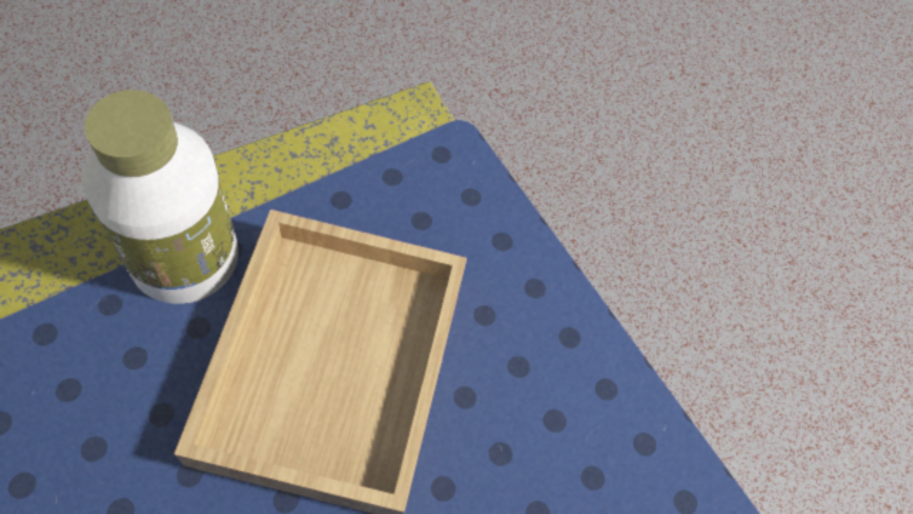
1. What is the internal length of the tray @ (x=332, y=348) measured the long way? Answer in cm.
10.6
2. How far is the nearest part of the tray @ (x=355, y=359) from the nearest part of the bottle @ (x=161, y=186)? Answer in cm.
1.1
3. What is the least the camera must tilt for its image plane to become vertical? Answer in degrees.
62
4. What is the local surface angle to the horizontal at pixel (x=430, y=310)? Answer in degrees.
0
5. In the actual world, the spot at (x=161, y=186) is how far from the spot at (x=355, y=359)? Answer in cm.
11.4
